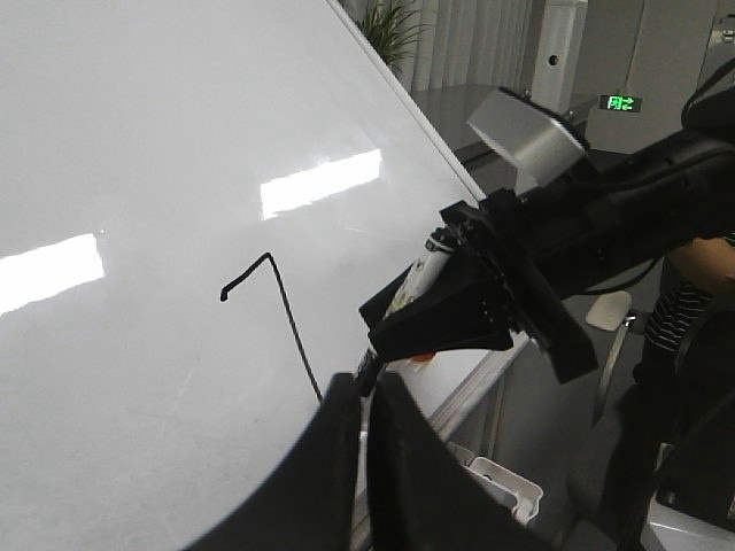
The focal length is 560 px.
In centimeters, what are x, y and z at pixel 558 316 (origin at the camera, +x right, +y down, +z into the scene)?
(9.0, 3.0, 26.7)

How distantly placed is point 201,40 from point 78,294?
0.23 meters

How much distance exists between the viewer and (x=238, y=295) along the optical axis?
13.45 inches

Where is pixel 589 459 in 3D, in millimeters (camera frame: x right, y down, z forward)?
(392, 367, 1010)

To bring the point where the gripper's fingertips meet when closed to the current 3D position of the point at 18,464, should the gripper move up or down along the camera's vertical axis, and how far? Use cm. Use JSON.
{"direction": "down", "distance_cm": 5.3}

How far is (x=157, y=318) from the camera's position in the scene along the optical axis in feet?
0.99

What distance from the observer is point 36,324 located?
263 millimetres

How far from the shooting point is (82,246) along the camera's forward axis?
29.5cm

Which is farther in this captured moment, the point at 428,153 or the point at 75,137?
the point at 428,153

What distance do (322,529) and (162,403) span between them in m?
0.24

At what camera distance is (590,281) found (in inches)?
11.29

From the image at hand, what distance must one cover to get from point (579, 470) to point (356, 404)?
1.04 meters

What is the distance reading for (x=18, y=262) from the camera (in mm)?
272

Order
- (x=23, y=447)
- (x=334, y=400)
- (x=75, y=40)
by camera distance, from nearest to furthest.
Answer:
(x=334, y=400) → (x=23, y=447) → (x=75, y=40)

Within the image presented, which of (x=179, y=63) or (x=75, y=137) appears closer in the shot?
(x=75, y=137)

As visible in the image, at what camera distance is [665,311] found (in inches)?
44.06

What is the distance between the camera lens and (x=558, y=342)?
0.25m

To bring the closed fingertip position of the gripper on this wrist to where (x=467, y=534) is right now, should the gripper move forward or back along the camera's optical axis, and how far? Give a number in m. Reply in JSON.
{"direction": "back", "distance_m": 0.053}

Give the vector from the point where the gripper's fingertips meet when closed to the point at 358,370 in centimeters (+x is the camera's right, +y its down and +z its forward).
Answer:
(-0.5, 3.5, 21.2)

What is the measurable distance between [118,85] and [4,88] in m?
0.07

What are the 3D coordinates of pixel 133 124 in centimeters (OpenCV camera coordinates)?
(-14.5, -7.9, 35.3)

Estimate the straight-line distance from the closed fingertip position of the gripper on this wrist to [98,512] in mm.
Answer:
185

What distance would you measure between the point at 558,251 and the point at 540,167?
54mm

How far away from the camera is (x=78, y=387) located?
0.854 feet

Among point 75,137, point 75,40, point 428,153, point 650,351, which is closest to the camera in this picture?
point 75,137

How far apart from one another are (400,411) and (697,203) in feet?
0.81

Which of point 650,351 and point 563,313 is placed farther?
point 650,351
